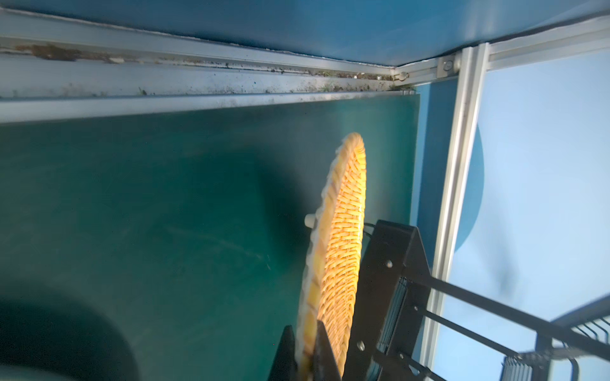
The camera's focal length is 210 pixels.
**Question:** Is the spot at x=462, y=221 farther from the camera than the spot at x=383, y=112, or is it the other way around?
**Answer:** The spot at x=462, y=221.

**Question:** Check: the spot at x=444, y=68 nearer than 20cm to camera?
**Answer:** Nope.

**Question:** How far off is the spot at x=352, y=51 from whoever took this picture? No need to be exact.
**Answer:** 26cm.

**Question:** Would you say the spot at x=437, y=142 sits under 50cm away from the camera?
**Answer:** Yep.

